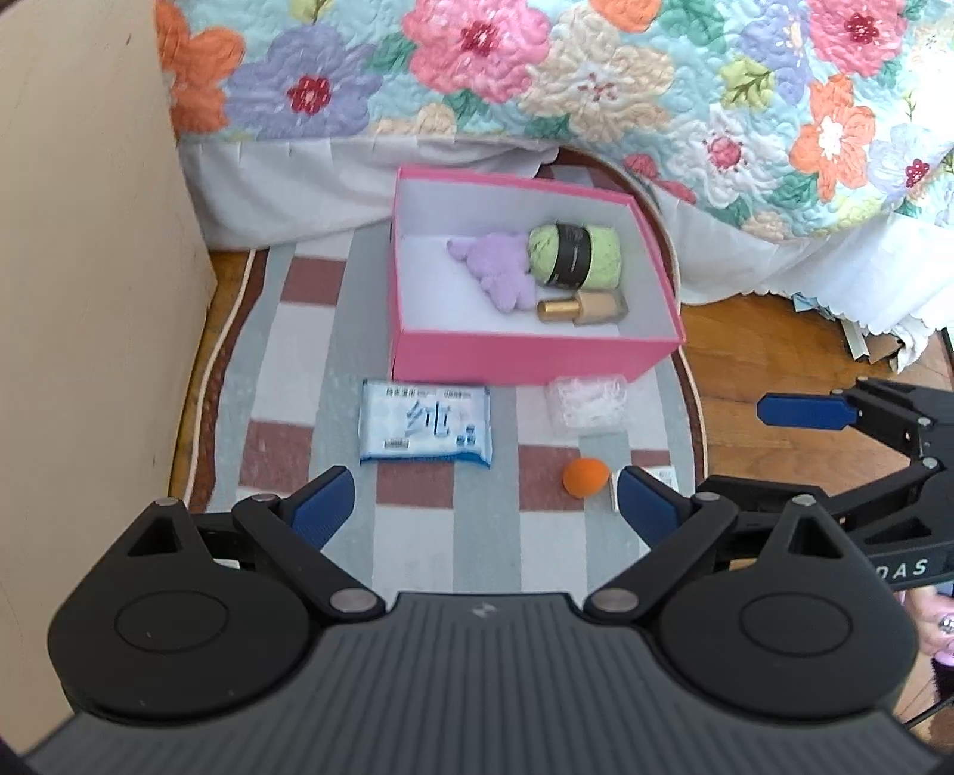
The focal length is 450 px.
Q1. Would a person facing the camera see the tissue pack to the right of the gold-capped bottle at pixel (585,307)?
A1. Yes.

Q2. If this photo were mirrored left-to-right, would the gold-capped bottle at pixel (585,307) then appear to the left of the tissue pack?
A2. Yes.

Q3. If this picture were rotated 90 degrees counterclockwise, which of the orange ball or the gold-capped bottle at pixel (585,307) would be further left?
A3. The gold-capped bottle.

Q4. Suppose the picture is drawn on a screen starting at its bottom row. Which shows up first, the tissue pack or the gold-capped bottle at pixel (585,307)?
A4. The tissue pack.

